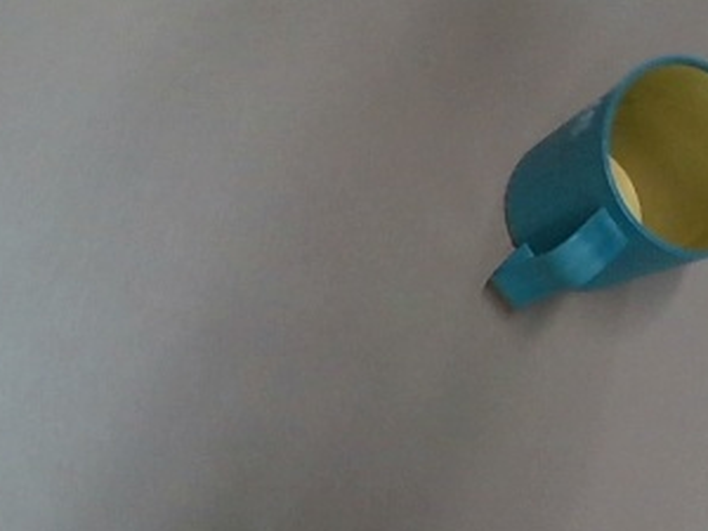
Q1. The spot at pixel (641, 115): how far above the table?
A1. Roughly 5 centimeters

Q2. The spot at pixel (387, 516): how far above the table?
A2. Roughly 0 centimeters

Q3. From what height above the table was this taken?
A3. Roughly 36 centimeters

